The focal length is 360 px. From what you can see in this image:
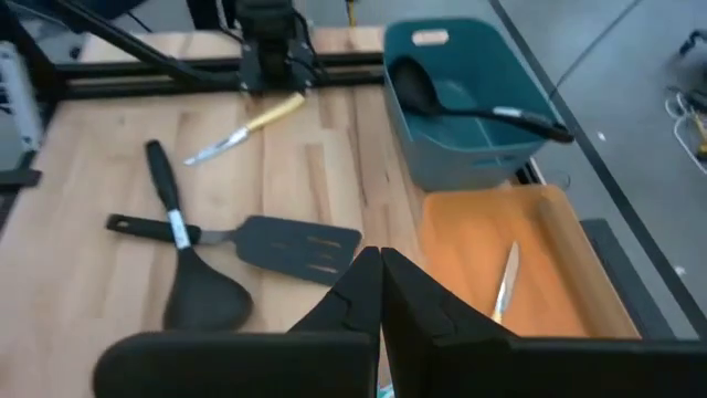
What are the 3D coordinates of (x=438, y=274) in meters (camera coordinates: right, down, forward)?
(0.112, 0.093, 0.457)

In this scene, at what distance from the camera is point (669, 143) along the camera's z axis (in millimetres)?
1806

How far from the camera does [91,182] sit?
0.507 meters

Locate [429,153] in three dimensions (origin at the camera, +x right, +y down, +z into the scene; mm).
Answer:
(100, -61, 453)

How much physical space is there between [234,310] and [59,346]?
0.652ft

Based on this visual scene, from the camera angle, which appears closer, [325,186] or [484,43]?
[325,186]

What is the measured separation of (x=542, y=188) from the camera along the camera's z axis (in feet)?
1.519

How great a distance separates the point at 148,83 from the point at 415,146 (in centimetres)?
46.6

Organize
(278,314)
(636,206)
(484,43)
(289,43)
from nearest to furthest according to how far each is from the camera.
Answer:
(278,314), (484,43), (289,43), (636,206)

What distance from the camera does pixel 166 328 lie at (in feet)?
1.242

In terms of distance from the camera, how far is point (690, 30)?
2378mm

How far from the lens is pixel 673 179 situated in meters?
1.675

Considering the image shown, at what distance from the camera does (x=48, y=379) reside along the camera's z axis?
1.223 feet

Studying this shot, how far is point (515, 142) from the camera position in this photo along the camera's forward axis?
51.7cm

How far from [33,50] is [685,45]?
315.6 cm

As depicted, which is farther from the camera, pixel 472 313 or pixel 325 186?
pixel 325 186

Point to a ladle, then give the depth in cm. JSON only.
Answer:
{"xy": [413, 86], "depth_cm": 59.6}

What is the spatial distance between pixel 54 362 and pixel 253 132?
380mm
